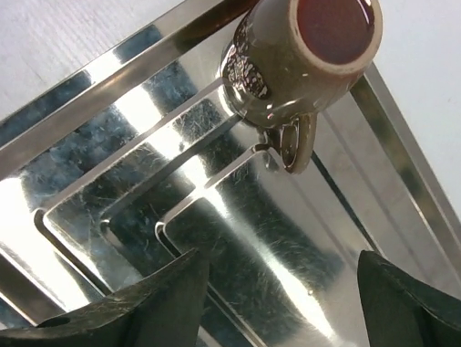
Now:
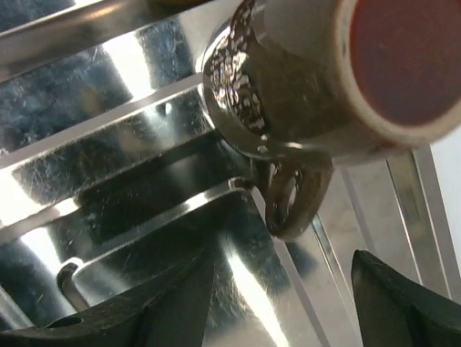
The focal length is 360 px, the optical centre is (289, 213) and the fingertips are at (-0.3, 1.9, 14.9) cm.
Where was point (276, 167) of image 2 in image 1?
[282, 129]
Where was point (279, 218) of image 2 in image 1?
[291, 159]
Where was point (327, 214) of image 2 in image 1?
[327, 158]
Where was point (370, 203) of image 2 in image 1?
[358, 147]
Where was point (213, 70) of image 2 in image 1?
[229, 70]
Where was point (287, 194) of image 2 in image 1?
[293, 143]
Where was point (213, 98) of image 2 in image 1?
[232, 90]
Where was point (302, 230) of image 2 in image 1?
[306, 160]
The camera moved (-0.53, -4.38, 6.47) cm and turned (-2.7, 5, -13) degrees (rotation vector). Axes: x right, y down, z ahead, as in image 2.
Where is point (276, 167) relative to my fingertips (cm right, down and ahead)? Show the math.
Match in image 1: (282, 129)
Lens distortion: small
With the camera's turn undone = (282, 129) rotated by (2.7, -5, 13) degrees = (272, 108)
Disparity in y = 108 - 167 = -59 px
Pixels from centre = 108 - 213 = -105 px
Depth = (focal length × move down - pixels from centre × move ahead) / disparity = (360 × (-4.38) - (-105) × 6.47) / (-59) = (-1576.8 - (-679.35)) / (-59) = -897.45 / (-59) = 15.2 cm
Right of the camera = (x - centre x) × depth / focal length = (276 - 289) × 15.2 / 360 = -0.5 cm
Down from the camera = (y - centre y) × depth / focal length = (167 - 213) × 15.2 / 360 = -1.9 cm
From the fingertips = (right, down, depth) - fingertips = (-0.5, -1.9, 15.2) - (-0.3, 1.9, 14.9) = (-0.2, -3.8, 0.3) cm
Between the fingers? no
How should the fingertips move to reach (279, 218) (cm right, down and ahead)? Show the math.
Match in image 1: (291, 159)
Lens distortion: small
With the camera's turn undone = (291, 159) rotated by (2.7, -5, 13) degrees = (274, 140)
Disparity in y = 140 - 218 = -78 px
Pixels from centre = 140 - 213 = -73 px
Depth = (focal length × move down - pixels from centre × move ahead) / disparity = (360 × (-4.38) - (-73) × 6.47) / (-78) = (-1576.8 - (-472.31)) / (-78) = -1104.49 / (-78) = 14.2 cm
Right of the camera = (x - centre x) × depth / focal length = (279 - 289) × 14.2 / 360 = -0.4 cm
Down from the camera = (y - centre y) × depth / focal length = (218 - 213) × 14.2 / 360 = 0.2 cm
From the fingertips = (right, down, depth) - fingertips = (-0.4, 0.2, 14.2) - (-0.3, 1.9, 14.9) = (-0.1, -1.7, -0.7) cm
Between the fingers? maybe
